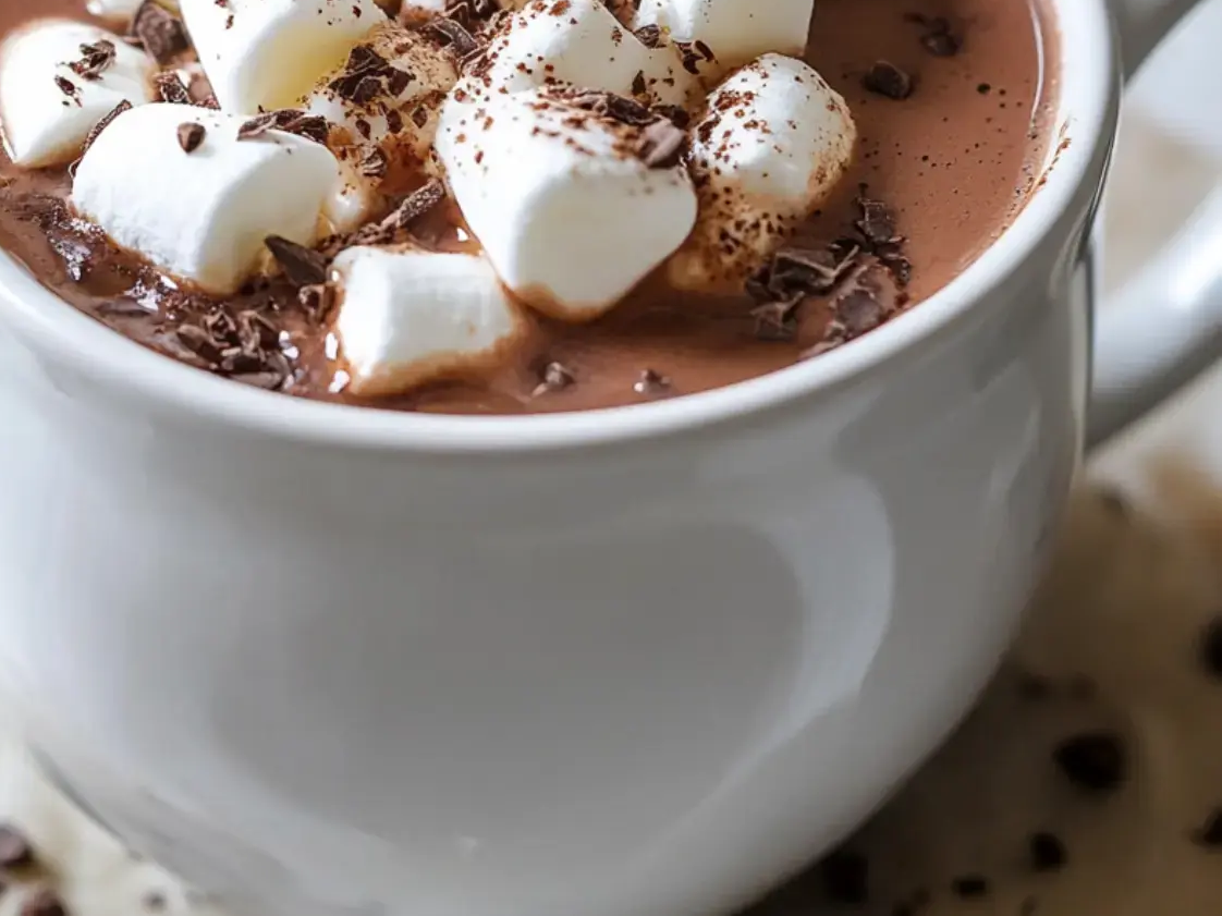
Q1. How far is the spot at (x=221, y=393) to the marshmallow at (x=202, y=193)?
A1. 16mm

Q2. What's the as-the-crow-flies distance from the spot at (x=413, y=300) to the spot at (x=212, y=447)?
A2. 17mm

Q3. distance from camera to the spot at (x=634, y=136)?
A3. 212mm

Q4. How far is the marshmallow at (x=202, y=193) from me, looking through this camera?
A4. 208mm

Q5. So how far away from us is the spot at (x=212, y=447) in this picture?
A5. 199mm

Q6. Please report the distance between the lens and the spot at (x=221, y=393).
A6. 198mm

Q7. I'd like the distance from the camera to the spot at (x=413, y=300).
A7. 205mm

